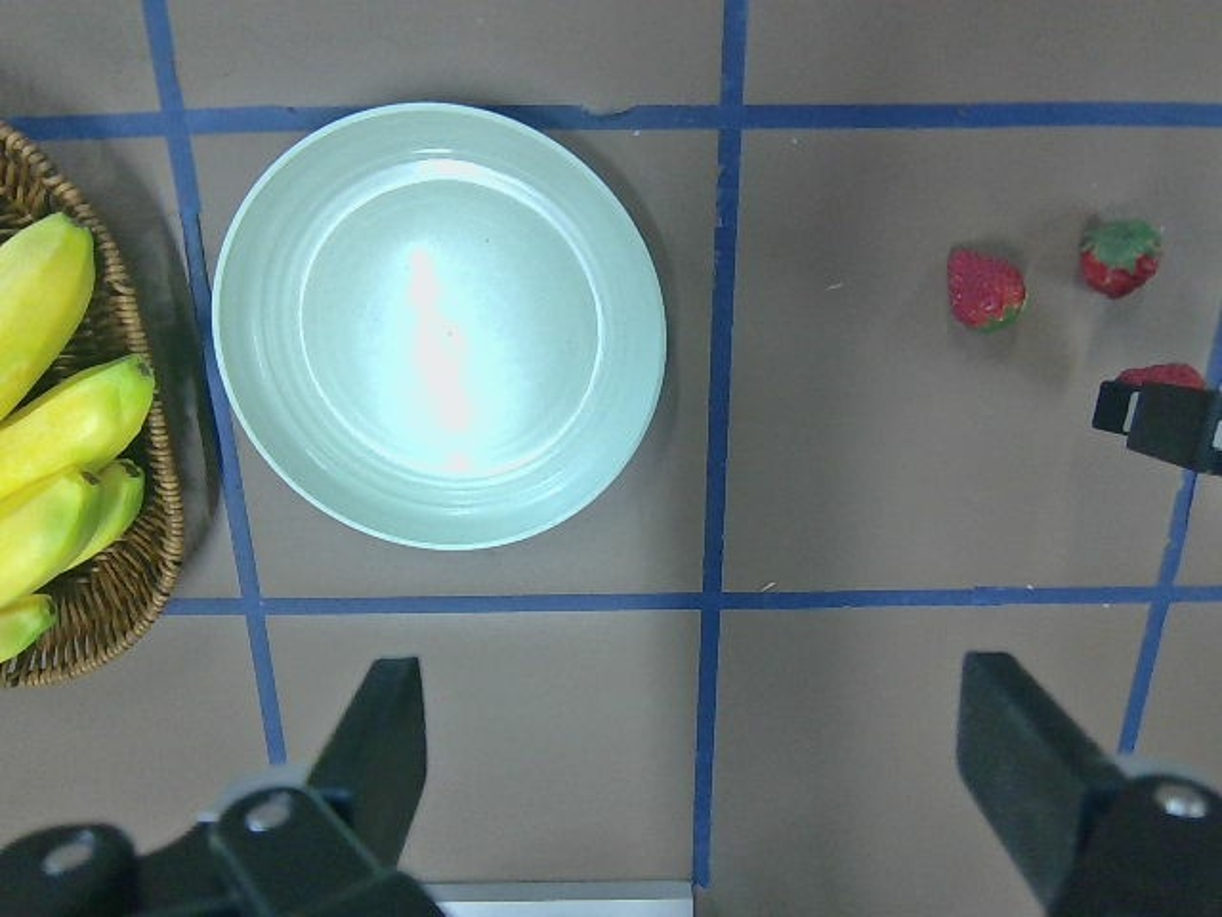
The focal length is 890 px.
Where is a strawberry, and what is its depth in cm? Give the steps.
Pixel: (1121, 249)
Opposite edges: (1120, 222), (1120, 297)
Apparent span = 297 - 222 = 75 px
Actual span ≈ 3.2 cm
Distance from the camera = focal length × actual span / apparent span = 890 × 3.2 / 75 = 38.0 cm
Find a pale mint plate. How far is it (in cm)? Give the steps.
Pixel: (440, 319)
Opposite edges: (275, 163), (602, 490)
Apparent span = √((602 - 275)² + (490 - 163)²) = 462 px
Actual span ≈ 19.7 cm
Distance from the camera = focal length × actual span / apparent span = 890 × 19.7 / 462 = 38.0 cm
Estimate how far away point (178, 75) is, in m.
0.374
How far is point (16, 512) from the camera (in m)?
0.360
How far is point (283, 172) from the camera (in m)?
0.366
